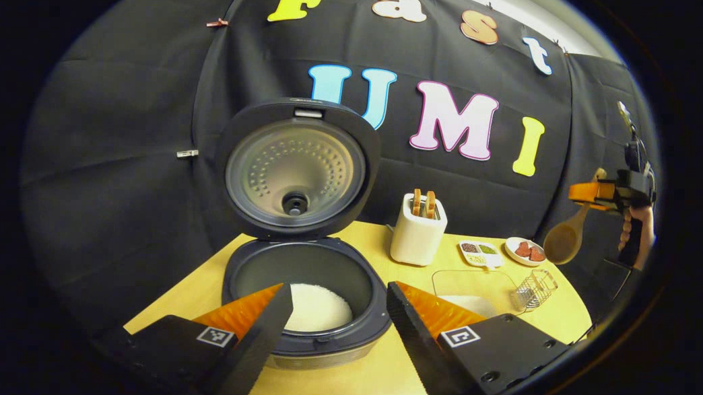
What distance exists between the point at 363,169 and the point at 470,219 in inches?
27.57

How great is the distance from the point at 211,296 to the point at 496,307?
2.134ft

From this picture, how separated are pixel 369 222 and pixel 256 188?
59.6cm

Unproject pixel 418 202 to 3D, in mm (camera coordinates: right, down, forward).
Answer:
(178, 17, 551)

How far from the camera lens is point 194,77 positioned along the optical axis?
0.566 metres

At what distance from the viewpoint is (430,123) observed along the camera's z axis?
0.703 metres

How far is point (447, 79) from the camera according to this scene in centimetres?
63.8

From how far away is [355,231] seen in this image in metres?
0.716

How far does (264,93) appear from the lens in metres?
0.687

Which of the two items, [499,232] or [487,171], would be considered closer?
[487,171]

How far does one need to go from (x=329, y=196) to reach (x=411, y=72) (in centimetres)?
65.4

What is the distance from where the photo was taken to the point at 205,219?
79.0 cm

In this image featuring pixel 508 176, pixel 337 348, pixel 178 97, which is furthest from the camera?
pixel 508 176

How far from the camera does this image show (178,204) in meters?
0.665

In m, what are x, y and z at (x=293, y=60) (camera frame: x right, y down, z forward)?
(-0.215, -0.600, 0.649)

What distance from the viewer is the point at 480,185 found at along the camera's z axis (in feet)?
2.472

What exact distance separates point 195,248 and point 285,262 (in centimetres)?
74.7

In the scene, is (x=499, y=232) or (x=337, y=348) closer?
(x=337, y=348)

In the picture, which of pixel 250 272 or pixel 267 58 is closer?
pixel 250 272

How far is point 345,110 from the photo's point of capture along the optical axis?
0.233 metres

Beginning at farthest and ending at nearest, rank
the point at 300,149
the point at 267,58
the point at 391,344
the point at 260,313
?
the point at 267,58 → the point at 391,344 → the point at 300,149 → the point at 260,313

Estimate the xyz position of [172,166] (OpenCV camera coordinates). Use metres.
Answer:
(-0.684, -0.126, 0.603)

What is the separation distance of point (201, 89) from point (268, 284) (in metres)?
0.892
